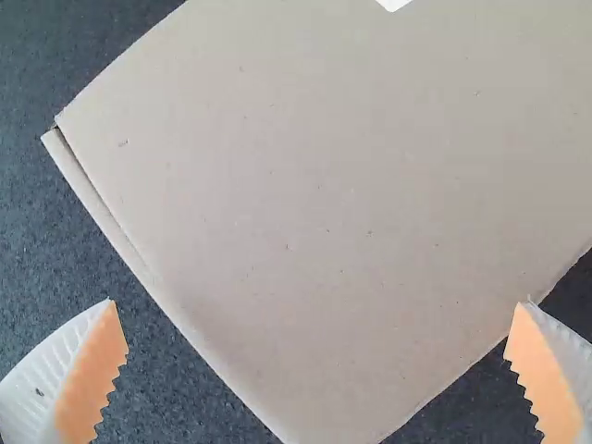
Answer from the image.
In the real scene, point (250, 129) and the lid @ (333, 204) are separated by 1 in, point to point.
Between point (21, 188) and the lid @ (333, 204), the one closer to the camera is the lid @ (333, 204).
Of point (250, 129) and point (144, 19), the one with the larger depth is point (144, 19).
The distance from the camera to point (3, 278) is 9 in.
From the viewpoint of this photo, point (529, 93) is 5 in away.
